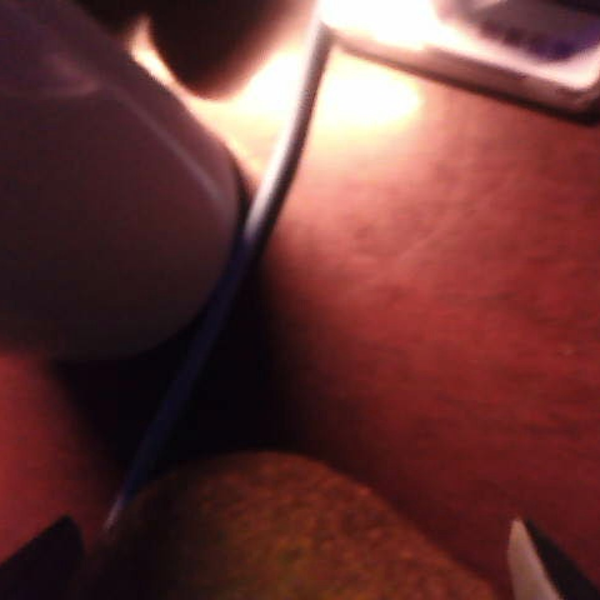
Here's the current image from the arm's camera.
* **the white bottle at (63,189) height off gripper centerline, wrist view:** Up 5.5 centimeters.
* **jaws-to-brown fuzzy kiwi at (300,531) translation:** Right 0.0 centimeters, down 1.0 centimeters and forward 0.7 centimeters.
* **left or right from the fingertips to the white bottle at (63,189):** Left.
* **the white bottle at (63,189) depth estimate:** 7.9 centimeters.
